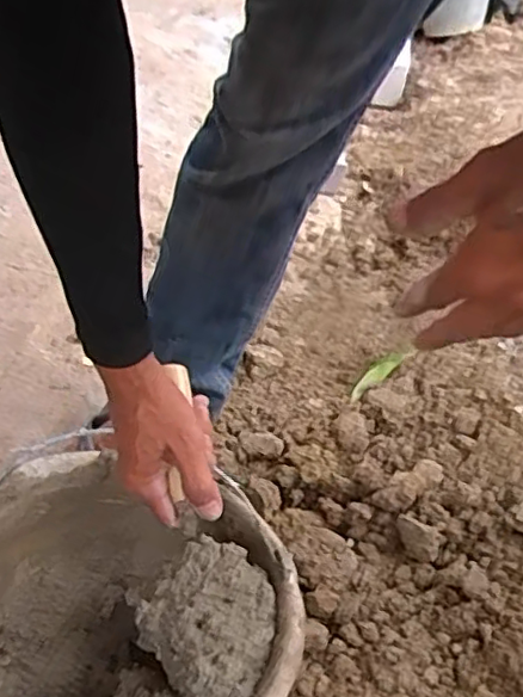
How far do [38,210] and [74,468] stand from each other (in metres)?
0.235

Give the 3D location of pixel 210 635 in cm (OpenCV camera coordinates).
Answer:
(-3.5, 20.1, 46.4)

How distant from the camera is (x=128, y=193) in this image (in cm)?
48.2

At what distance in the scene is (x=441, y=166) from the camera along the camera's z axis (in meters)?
1.351

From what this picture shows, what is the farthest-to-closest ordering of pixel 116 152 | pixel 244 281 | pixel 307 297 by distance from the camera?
1. pixel 307 297
2. pixel 244 281
3. pixel 116 152

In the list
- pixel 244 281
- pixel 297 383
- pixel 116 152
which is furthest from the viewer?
pixel 297 383

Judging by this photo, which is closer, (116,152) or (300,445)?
(116,152)

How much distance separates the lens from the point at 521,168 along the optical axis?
34.5 centimetres

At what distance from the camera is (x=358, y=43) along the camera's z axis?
0.515 meters

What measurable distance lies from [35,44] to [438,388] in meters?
0.616

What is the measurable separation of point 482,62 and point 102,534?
1546 millimetres

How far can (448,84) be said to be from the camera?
1679 mm

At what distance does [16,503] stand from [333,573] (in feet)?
1.128

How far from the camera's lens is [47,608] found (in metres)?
0.592

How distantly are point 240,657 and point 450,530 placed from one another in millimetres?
333

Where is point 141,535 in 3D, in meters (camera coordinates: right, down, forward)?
(-0.113, 0.175, 0.631)

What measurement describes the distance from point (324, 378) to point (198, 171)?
44.3 centimetres

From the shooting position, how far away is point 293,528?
739mm

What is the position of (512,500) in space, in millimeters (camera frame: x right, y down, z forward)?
(256, 158, 722)

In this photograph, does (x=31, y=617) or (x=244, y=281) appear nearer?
(x=31, y=617)

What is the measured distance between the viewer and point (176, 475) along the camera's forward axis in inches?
20.97

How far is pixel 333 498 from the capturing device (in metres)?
0.793

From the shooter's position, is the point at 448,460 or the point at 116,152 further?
the point at 448,460
